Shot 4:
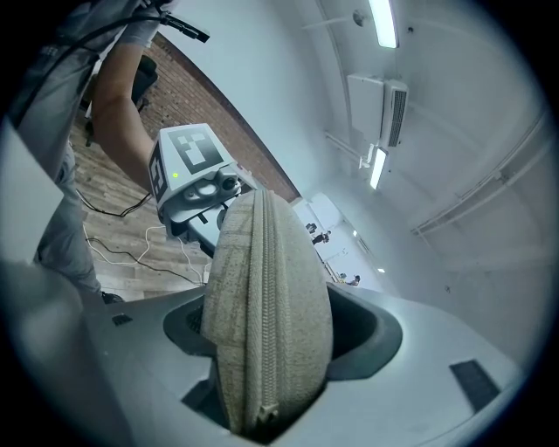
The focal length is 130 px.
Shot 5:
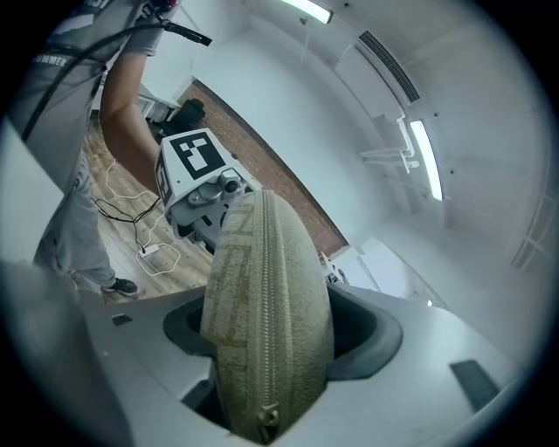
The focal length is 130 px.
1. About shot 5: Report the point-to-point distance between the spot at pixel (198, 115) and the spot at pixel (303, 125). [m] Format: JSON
{"estimate_m": 2.45}
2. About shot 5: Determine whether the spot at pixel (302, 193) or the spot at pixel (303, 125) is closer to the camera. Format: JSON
{"estimate": "spot at pixel (303, 125)"}
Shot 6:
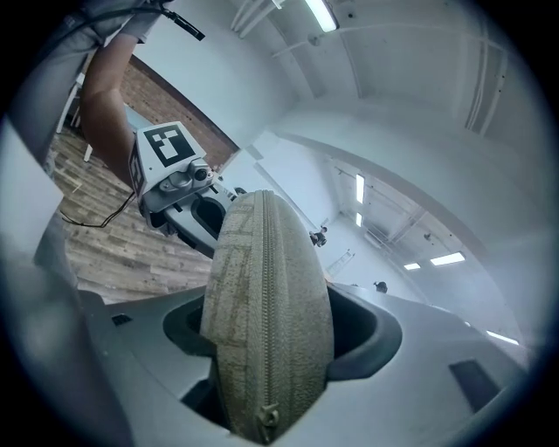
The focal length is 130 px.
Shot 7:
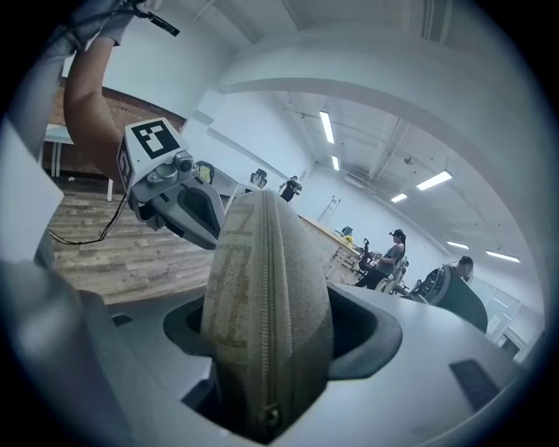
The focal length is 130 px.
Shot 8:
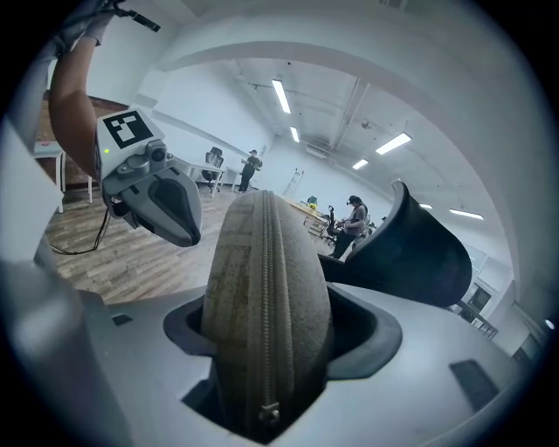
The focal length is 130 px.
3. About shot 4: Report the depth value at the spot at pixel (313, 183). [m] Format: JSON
{"estimate_m": 4.91}
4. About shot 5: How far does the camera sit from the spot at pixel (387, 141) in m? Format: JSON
{"estimate_m": 2.00}
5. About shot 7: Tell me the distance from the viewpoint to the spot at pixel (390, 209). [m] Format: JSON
{"estimate_m": 5.17}
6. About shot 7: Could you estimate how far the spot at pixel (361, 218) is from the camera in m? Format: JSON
{"estimate_m": 5.63}
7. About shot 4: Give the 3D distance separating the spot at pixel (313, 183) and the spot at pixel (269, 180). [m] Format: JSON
{"estimate_m": 1.86}
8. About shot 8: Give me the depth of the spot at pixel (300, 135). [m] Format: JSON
{"estimate_m": 5.85}
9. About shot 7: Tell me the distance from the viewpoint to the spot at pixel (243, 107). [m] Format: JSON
{"estimate_m": 2.68}
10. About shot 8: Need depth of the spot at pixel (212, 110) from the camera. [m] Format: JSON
{"estimate_m": 2.90}
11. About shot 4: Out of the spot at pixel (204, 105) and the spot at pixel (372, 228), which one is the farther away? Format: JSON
{"estimate": "spot at pixel (372, 228)"}
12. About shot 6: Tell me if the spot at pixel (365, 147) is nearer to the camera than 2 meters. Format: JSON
{"estimate": true}
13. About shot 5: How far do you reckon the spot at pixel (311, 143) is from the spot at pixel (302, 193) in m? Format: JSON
{"estimate_m": 1.23}
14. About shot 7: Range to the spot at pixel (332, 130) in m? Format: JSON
{"estimate_m": 3.11}
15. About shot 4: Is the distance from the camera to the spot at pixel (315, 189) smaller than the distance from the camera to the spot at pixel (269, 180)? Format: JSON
{"estimate": false}
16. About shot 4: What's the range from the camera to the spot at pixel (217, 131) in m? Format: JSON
{"estimate_m": 2.30}
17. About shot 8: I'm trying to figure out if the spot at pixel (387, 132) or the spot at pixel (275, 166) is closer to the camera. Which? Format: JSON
{"estimate": "spot at pixel (387, 132)"}
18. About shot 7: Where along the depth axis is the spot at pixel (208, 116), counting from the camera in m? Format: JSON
{"estimate_m": 2.19}
